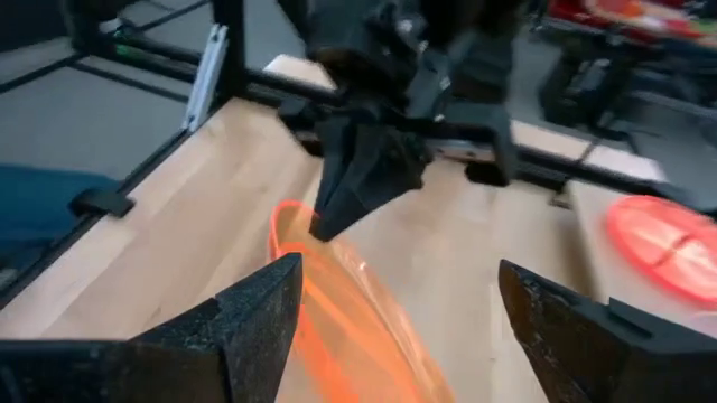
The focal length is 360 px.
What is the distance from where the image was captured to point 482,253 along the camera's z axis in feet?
1.402

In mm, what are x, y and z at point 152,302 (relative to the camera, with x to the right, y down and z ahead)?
(-183, 87, 319)

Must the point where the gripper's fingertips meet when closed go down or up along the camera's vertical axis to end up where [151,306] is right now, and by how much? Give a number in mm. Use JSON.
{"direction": "down", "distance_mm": 71}

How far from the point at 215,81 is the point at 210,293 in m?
0.321

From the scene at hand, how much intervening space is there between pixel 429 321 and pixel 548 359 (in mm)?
285

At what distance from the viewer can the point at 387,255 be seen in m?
0.401

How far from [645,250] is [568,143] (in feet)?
0.933

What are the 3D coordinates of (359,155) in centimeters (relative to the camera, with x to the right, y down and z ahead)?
(0.0, -3.2, 23.3)

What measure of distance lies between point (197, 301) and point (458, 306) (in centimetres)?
25.2

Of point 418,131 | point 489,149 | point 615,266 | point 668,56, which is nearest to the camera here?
point 489,149

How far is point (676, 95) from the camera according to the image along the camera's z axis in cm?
292.8

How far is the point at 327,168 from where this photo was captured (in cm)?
24.2

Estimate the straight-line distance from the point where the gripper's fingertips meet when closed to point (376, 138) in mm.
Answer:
127

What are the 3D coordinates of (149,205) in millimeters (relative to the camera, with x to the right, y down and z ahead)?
(-229, 1, 394)

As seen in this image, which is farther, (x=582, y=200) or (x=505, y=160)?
(x=582, y=200)

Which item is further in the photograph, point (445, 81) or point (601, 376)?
point (445, 81)

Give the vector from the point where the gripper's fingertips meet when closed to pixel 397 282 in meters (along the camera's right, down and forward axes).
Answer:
(0.029, 0.063, 0.269)

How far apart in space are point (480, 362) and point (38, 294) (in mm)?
391

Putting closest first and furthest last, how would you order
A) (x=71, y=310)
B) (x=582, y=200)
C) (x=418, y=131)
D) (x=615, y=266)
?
(x=418, y=131), (x=71, y=310), (x=615, y=266), (x=582, y=200)

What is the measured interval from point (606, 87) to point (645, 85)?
0.277 meters

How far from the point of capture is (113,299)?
12.40 inches

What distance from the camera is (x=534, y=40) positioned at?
3.502m

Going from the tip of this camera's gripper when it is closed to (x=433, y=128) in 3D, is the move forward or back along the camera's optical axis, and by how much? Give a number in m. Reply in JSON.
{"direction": "forward", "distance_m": 0.101}

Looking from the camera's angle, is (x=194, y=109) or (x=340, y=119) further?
(x=194, y=109)

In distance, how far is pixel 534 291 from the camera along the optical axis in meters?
0.085

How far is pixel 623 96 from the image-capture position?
2.344 meters

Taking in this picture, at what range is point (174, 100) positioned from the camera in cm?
57.3
